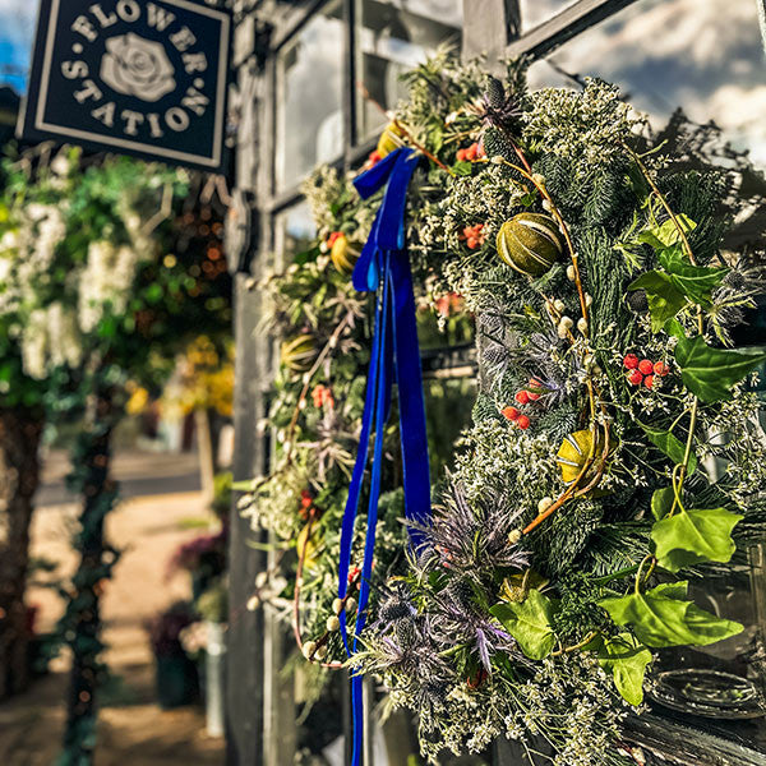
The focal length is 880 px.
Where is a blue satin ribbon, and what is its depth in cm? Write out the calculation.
Location: (379, 388)
Endpoints: (359, 761), (400, 148)
Size in pixels = √((400 - 359)² + (761 - 148)²) = 614 px
Actual size ≈ 49.7 cm
Depth = focal length · actual size / size in pixels = 880 · 49.7 / 614 = 71.2 cm
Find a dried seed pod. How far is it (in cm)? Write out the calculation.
Location: (530, 244)
Endpoints: (498, 236), (563, 250)
Size in pixels = √((563 - 498)² + (250 - 236)²) = 66 px
Actual size ≈ 4.7 cm
Depth = focal length · actual size / size in pixels = 880 · 4.7 / 66 = 62.7 cm
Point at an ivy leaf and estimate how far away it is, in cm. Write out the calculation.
Location: (668, 618)
Endpoints: (599, 603), (741, 632)
Size in pixels = √((741 - 599)² + (632 - 603)²) = 145 px
Actual size ≈ 8.7 cm
Depth = focal length · actual size / size in pixels = 880 · 8.7 / 145 = 52.8 cm
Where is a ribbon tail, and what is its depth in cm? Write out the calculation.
Location: (359, 467)
Endpoints: (346, 651), (382, 304)
Size in pixels = √((382 - 346)² + (651 - 304)²) = 349 px
Actual size ≈ 28.0 cm
Depth = focal length · actual size / size in pixels = 880 · 28.0 / 349 = 70.6 cm
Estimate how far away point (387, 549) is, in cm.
75.5
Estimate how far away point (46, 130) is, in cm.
98.2
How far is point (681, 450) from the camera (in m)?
0.549
